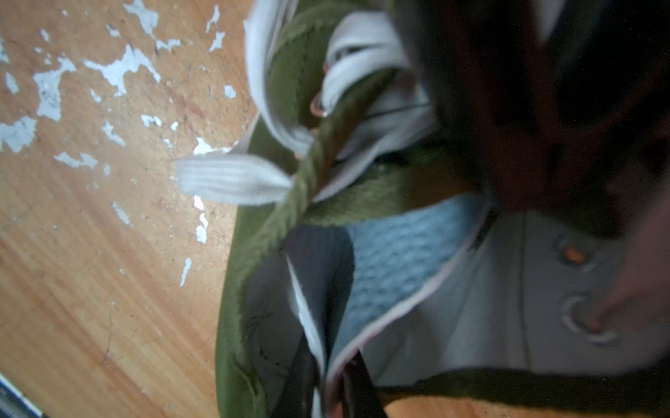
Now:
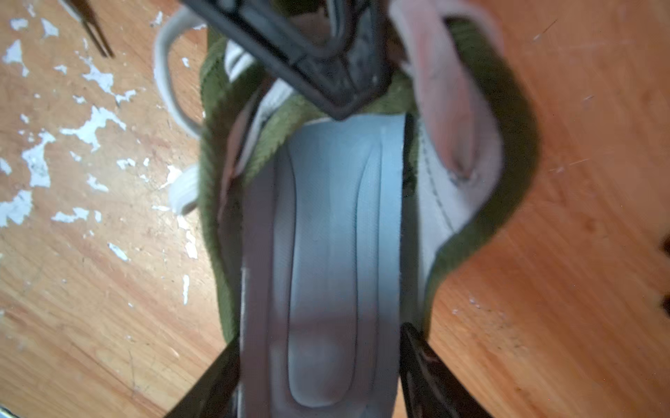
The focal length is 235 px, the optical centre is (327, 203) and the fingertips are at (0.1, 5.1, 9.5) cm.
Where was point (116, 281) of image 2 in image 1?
[111, 243]
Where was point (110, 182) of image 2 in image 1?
[128, 136]
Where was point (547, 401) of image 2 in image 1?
out of view
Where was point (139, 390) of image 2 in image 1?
[112, 357]
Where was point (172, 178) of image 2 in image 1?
[198, 151]
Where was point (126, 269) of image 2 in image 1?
[126, 233]
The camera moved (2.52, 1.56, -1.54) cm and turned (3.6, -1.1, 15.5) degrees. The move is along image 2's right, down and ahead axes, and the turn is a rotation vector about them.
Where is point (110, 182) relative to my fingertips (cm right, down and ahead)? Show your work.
Same point in image 1: (128, 136)
Lens distortion: small, but non-square pixels can throw off triangulation
Depth ≈ 14.3 cm
Right of the camera = (x − centre x) × depth / focal length = (110 − 327) × 14.3 / 235 = -13.2 cm
Down from the camera = (y − centre y) × depth / focal length = (182 − 203) × 14.3 / 235 = -1.3 cm
Offset = (right, down, depth) − fingertips = (-13.2, -1.3, 14.3) − (0.1, 5.1, 9.5) = (-13.3, -6.4, 4.8) cm
Would closing now pinch that exact spot? no
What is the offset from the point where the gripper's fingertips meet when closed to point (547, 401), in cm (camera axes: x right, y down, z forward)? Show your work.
Same point in image 1: out of view, so can't triangulate
Depth ≈ 18.9 cm
Right of the camera ≈ 17.7 cm
Down from the camera ≈ 14.9 cm
Offset = (right, down, depth) − fingertips = (17.7, 14.9, 18.9) − (0.1, 5.1, 9.5) = (17.6, 9.8, 9.4) cm
Would closing now pinch that exact spot? no
